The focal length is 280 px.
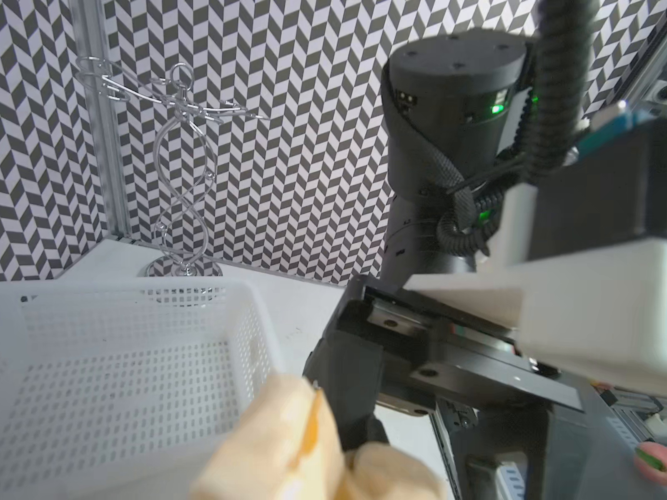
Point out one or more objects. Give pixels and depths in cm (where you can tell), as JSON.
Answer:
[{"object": "white perforated basket", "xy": [79, 368], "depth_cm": 39.0}, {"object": "silver wire stand", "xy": [183, 173]}]

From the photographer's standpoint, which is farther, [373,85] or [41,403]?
[373,85]

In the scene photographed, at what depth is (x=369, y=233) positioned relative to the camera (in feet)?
2.385

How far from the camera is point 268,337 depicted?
1.317 feet

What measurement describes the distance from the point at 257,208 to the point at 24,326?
43.5 cm

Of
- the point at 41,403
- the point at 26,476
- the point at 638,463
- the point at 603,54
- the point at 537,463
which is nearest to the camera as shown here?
the point at 537,463

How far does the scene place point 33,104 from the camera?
0.409 metres

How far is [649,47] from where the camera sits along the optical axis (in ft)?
1.908

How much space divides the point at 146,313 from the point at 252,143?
14.74 inches

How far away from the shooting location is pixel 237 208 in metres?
0.674

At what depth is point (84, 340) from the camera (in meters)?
0.400

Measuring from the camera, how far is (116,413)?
0.360 m

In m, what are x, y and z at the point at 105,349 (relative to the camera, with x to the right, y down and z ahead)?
(-0.354, 0.146, 0.417)

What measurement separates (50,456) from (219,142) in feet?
1.753

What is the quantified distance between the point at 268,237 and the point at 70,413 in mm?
469

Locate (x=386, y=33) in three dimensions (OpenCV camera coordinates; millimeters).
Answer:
(96, -367, 532)

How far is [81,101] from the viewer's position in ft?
1.608

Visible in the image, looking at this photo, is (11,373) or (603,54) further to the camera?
(603,54)
